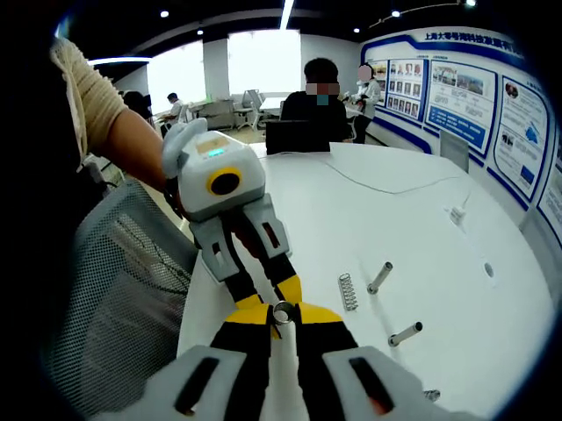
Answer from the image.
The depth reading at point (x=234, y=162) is 0.125 m.
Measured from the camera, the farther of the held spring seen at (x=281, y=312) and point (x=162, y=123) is point (x=162, y=123).
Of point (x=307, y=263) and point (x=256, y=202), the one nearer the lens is point (x=256, y=202).
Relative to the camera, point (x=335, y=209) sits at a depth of 0.368 m.
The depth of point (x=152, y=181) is 0.217 m.
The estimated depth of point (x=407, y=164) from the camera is 0.585 m.
